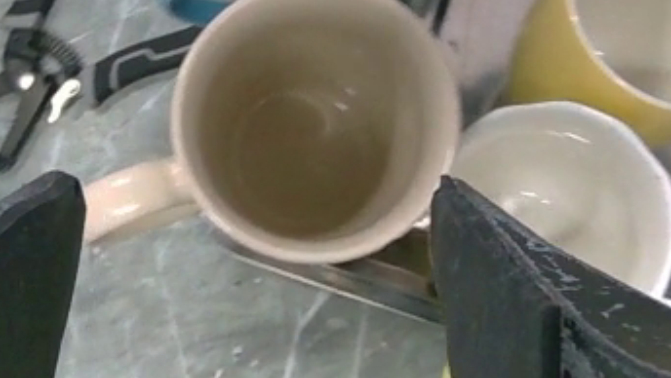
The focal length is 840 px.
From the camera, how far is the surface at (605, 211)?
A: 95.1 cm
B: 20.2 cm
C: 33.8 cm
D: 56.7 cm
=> C
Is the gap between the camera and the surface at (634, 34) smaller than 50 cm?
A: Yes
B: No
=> A
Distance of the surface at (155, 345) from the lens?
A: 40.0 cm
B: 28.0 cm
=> A
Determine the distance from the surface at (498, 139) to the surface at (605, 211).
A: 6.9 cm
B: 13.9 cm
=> A
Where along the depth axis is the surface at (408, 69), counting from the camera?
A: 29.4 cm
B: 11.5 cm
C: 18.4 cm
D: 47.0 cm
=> A
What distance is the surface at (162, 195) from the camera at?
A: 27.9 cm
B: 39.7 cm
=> A
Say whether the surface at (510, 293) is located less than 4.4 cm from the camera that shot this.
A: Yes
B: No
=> B
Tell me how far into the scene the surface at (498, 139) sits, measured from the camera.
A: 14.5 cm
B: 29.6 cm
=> B
